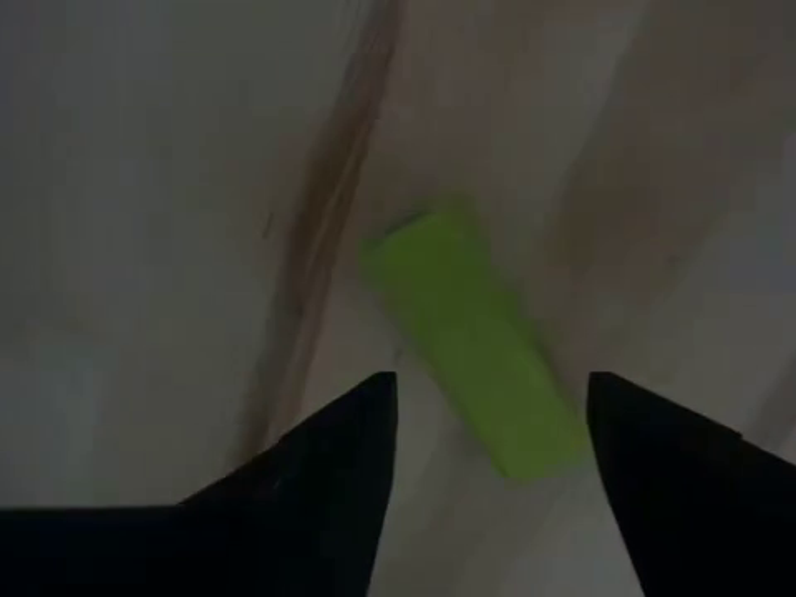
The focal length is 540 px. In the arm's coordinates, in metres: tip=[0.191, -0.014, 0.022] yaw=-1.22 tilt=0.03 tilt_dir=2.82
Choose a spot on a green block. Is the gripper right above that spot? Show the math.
Green block: pixel (473, 342)
Spot straight below the gripper: (487, 340)
Error right in the picture ≈ -0.003 m
Error up in the picture ≈ 0.000 m
Picture right, in the arm's axes = (cos(yaw), sin(yaw)) = (cos(-1.22), sin(-1.22)) = (0.344, -0.939)
Picture up, in the arm's axes = (-sin(yaw), cos(yaw)) = (0.939, 0.344)
Move = error right · picture right + error up · picture up = -0.003 · (0.344, -0.939) + 0.000 · (0.939, 0.344) = (-0.001, 0.003) m
New position = tip + move = (0.191, -0.014) + (-0.001, 0.003) = (0.190, -0.011) m
Length of the move = √((-0.001)² + 0.003²) = 0.003 m
Lined up (within 0.02 m)? 0.003 < 0.02, so yes
